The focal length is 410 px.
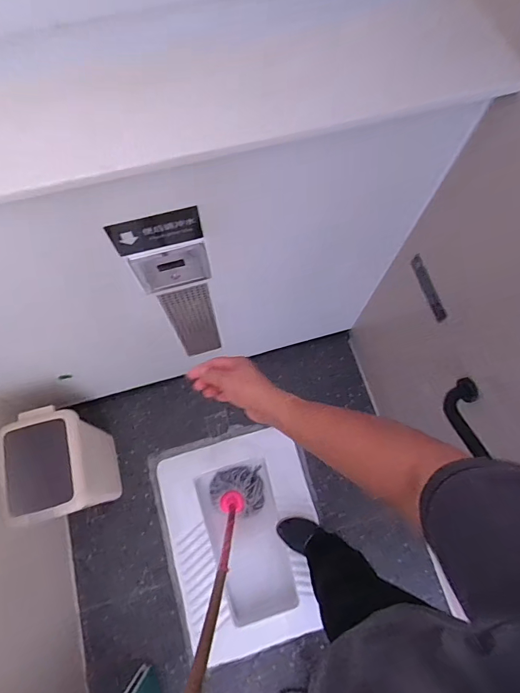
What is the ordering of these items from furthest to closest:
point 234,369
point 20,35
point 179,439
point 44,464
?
point 179,439
point 44,464
point 20,35
point 234,369

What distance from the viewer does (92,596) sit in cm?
115.8

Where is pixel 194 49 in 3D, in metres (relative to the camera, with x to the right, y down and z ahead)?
(-0.106, -0.480, 0.656)

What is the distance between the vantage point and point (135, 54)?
67.2 cm

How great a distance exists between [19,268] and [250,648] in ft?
3.805

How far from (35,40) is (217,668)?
1.448m

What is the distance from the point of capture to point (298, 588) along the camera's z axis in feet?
3.699

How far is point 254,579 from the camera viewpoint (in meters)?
1.173

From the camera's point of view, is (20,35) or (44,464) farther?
(44,464)

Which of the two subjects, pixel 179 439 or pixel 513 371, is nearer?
pixel 513 371

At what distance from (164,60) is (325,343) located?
2.955ft

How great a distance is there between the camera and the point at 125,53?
67.2cm

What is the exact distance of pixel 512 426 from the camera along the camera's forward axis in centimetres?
73.6

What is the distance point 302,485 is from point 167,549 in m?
0.441

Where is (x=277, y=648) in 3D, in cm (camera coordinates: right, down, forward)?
(4.5, 80.0, 107.7)

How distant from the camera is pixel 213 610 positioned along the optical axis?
711 millimetres

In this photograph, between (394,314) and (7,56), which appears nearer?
(7,56)

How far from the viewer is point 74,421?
99.9 centimetres

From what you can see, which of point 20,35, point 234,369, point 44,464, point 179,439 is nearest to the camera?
point 234,369

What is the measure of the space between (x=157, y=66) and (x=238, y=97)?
14.9cm

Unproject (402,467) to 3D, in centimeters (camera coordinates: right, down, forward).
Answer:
(13.9, 11.9, 39.7)

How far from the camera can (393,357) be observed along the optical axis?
3.690ft

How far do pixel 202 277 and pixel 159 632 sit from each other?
99.5cm
